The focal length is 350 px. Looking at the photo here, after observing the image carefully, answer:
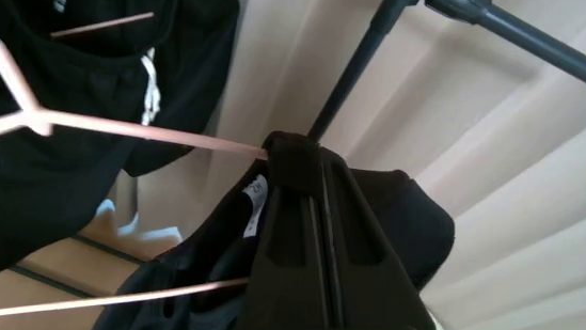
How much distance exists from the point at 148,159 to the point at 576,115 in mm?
791

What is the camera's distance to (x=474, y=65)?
1.923ft

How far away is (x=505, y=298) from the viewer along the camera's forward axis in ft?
3.263

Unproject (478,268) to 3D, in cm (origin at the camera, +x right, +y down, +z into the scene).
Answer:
(51.0, 28.4, 94.6)

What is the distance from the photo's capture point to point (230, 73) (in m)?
0.694

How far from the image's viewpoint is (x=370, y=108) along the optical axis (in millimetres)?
753

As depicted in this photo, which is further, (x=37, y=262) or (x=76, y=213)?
(x=37, y=262)

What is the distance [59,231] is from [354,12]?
637 millimetres

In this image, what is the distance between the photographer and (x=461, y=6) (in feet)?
1.059

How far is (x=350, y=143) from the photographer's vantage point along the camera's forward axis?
841 mm

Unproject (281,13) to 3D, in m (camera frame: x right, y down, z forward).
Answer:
(-0.019, -0.263, 0.610)

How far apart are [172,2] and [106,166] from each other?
310 mm

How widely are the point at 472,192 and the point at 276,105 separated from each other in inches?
18.51

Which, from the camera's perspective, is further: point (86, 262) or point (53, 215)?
point (86, 262)

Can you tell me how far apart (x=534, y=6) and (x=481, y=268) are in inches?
27.32

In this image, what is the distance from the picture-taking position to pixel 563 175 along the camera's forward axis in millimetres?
664

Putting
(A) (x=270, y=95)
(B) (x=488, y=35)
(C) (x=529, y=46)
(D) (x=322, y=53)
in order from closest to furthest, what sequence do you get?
(C) (x=529, y=46)
(B) (x=488, y=35)
(D) (x=322, y=53)
(A) (x=270, y=95)

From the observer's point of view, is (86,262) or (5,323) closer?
(5,323)

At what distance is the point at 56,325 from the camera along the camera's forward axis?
1.032 metres

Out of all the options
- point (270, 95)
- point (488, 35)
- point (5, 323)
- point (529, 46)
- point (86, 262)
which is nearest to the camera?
point (529, 46)

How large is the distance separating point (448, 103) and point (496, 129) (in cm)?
10.0

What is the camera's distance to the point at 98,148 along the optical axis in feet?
1.840

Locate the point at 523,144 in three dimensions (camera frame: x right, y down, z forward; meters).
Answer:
(0.428, -0.037, 0.645)
